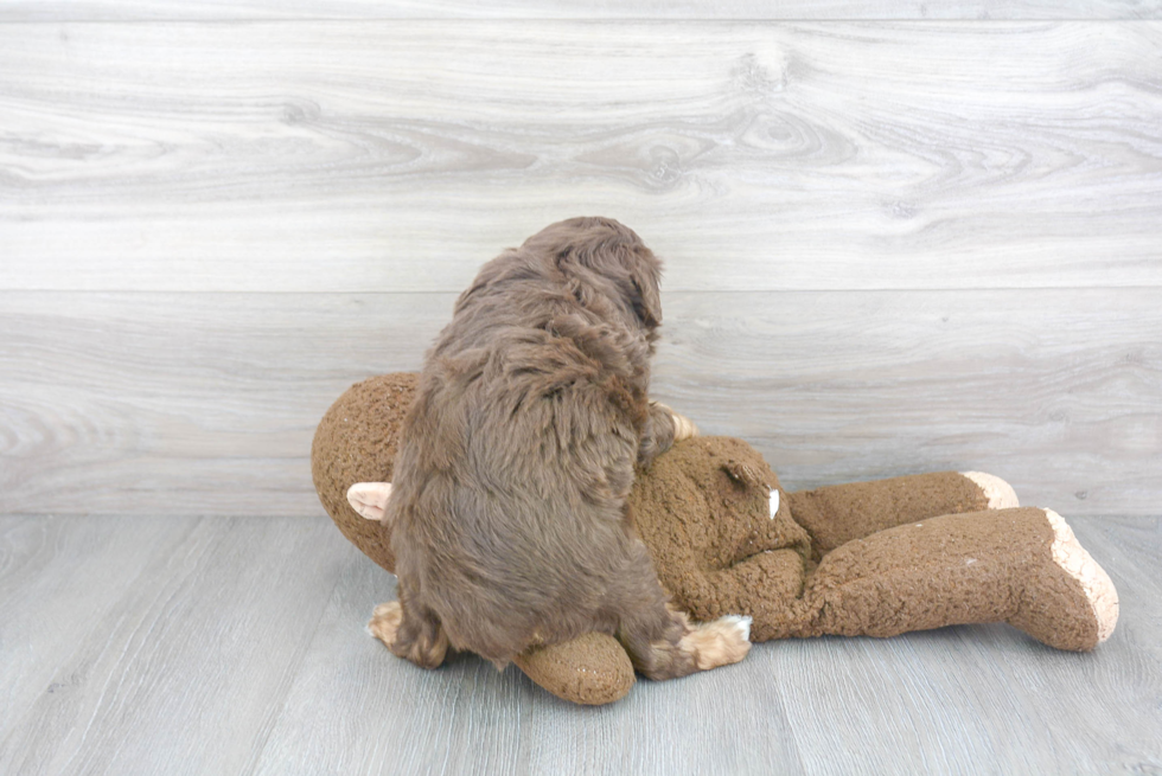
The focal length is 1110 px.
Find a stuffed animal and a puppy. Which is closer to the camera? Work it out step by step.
Stuffed animal: at (773, 545), depth ≈ 80.4 cm
Puppy: at (540, 467), depth ≈ 68.0 cm
Comparison: 68.0 < 80.4
Closer: puppy
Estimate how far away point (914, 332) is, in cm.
92.1
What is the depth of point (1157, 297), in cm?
91.1
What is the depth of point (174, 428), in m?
0.975
